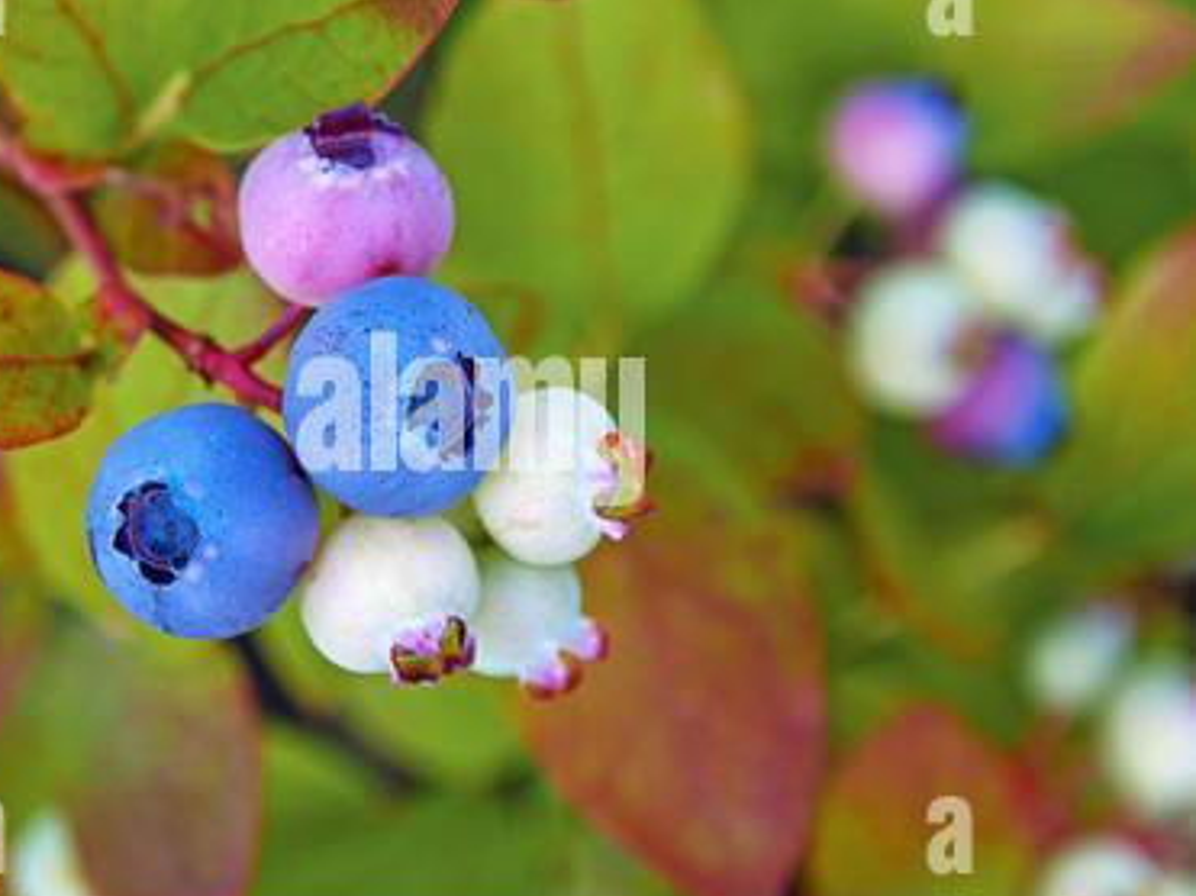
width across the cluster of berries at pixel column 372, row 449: 29 mm
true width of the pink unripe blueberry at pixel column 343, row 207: 11 mm
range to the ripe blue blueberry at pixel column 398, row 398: 140 mm
